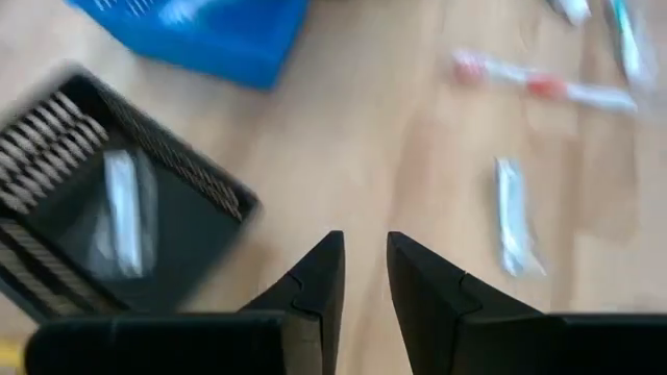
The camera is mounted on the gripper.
Forward gap along the approach axis between gripper tips and the tube at x=123, y=213? Reply in plain English. Approximately 106 millimetres.
Which way is the tube at x=123, y=213, left or right of the gripper jaws? Reply in plain English. My answer: left.
